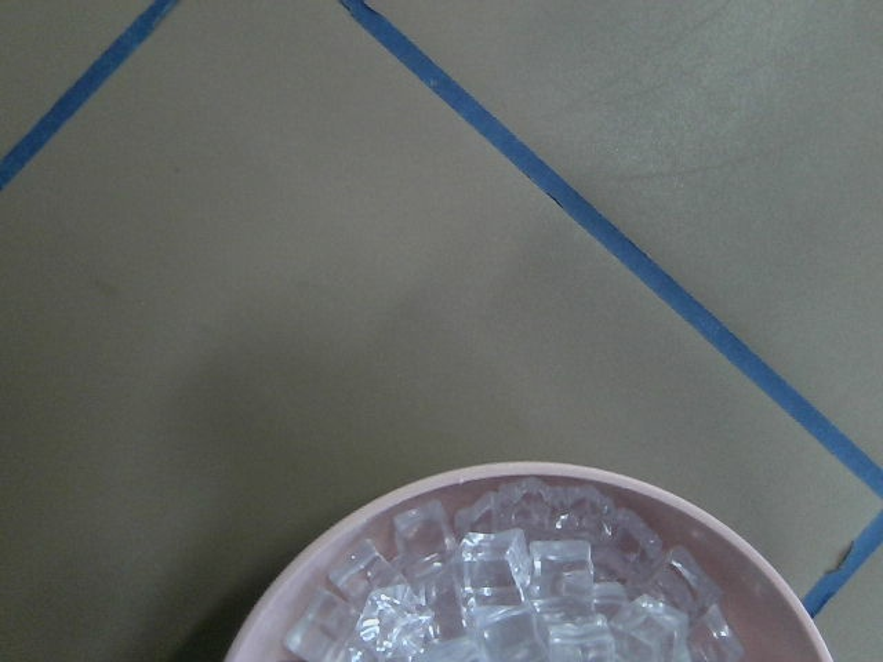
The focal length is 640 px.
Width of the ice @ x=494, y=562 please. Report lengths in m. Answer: 0.026 m, roughly.
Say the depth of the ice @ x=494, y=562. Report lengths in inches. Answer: That's 9.3 in.
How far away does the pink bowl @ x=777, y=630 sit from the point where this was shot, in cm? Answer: The camera is 21.0 cm from the pink bowl @ x=777, y=630.
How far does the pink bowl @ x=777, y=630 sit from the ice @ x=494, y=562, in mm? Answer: Somewhere around 96 mm.
